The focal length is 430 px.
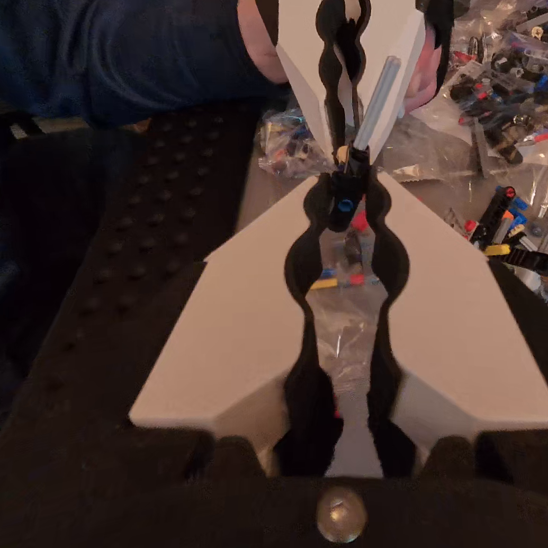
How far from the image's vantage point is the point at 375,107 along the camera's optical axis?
14.3 centimetres

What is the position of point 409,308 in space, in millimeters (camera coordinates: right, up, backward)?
(27, -6, -81)

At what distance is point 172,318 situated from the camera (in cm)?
8.6

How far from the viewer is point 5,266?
368 mm

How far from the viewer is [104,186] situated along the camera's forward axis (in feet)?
1.740

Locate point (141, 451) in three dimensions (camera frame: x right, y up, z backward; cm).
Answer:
(-1.7, -2.4, -6.7)

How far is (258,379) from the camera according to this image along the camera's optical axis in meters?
0.073

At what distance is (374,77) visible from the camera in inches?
5.80

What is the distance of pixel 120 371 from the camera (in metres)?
0.078

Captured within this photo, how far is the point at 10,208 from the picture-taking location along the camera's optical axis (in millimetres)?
394

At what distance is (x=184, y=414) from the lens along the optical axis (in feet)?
0.230
